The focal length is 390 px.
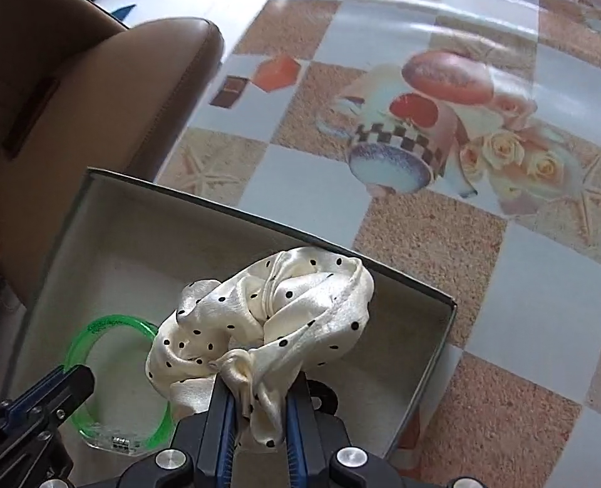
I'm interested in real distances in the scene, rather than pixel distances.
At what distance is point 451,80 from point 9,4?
71.6 cm

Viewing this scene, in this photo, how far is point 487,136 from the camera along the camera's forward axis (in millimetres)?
180

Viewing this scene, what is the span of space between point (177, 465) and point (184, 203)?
0.14 meters

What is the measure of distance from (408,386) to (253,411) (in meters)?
0.08

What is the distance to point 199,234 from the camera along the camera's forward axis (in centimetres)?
20.0

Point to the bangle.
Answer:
(118, 381)

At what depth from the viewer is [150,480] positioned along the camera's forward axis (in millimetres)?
61

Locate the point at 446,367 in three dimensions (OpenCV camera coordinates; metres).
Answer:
(0.065, 0.052, 0.155)

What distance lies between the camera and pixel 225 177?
0.22 meters

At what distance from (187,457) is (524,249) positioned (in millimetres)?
163

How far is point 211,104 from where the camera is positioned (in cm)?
24.0

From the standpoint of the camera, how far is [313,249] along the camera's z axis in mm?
134

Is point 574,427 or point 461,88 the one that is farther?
point 461,88

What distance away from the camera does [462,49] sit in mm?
198

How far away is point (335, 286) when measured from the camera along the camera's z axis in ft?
0.38

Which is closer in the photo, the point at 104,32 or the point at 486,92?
the point at 486,92

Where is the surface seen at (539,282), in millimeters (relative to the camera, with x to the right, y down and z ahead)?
(111, 14, 152)

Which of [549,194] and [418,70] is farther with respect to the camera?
[418,70]
